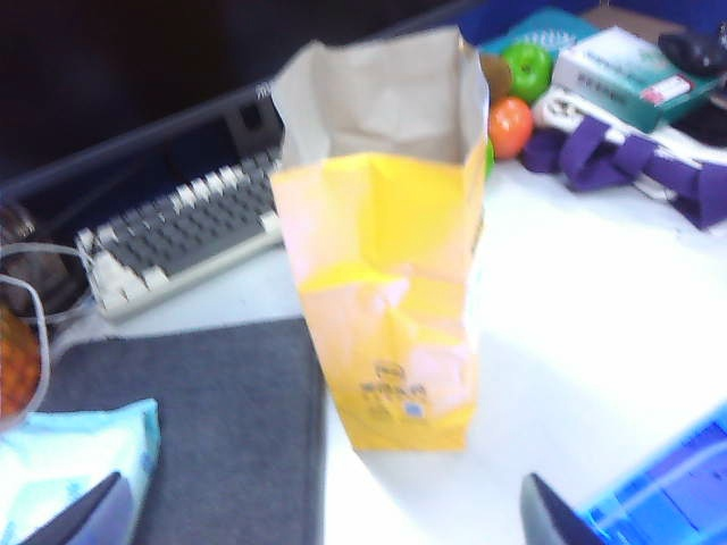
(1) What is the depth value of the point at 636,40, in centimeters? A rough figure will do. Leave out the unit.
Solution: 63
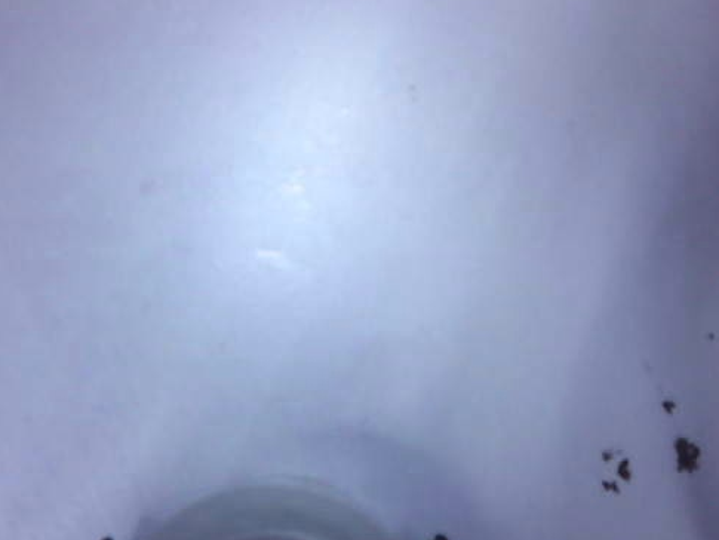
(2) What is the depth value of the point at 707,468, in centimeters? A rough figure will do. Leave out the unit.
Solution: 11
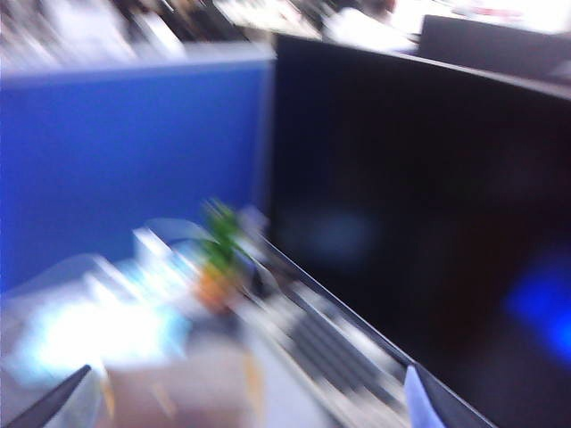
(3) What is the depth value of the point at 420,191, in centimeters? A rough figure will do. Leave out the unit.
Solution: 44
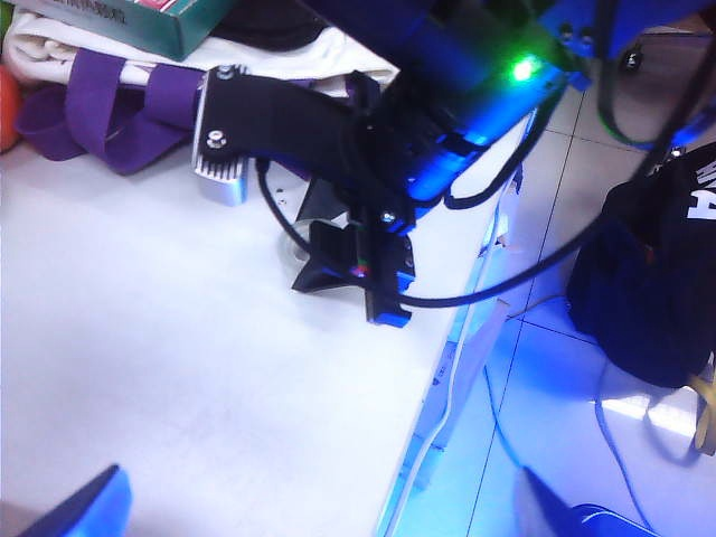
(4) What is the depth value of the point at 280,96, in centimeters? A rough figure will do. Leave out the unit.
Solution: 23
